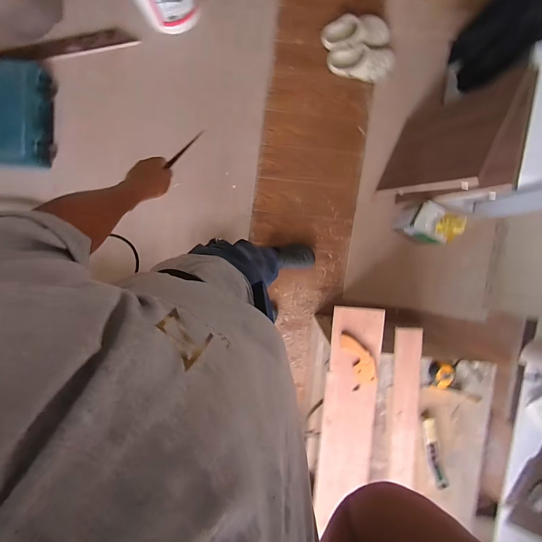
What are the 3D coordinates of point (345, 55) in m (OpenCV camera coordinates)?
(0.307, -0.887, 1.275)

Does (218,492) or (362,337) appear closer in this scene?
(218,492)

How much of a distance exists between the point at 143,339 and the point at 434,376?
95.9 cm

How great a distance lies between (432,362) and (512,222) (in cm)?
73.7

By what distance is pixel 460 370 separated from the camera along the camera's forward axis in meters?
0.917

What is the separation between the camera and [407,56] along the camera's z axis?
1318mm

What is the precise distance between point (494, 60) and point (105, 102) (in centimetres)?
146.2

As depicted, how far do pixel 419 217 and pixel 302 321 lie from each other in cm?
65.0

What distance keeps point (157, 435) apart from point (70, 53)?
1.685 m

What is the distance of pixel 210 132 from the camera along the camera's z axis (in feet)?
4.420

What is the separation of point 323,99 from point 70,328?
1463 millimetres

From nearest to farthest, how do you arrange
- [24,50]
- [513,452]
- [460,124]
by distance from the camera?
1. [513,452]
2. [460,124]
3. [24,50]

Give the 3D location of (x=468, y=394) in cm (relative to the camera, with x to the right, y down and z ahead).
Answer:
(59.8, 37.3, 93.9)

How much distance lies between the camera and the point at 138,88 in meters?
1.278

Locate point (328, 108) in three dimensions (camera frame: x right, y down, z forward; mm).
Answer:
(249, -709, 1350)

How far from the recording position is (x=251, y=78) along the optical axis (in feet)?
4.424

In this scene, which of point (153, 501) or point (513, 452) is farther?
point (513, 452)

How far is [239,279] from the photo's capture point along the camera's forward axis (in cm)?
59.3

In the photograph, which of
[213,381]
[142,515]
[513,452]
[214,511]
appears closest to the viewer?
[142,515]

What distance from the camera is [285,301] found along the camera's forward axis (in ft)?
4.608

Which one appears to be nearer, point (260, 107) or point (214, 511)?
point (214, 511)

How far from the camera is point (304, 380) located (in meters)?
1.421

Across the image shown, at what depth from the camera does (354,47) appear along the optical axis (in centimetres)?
125.9
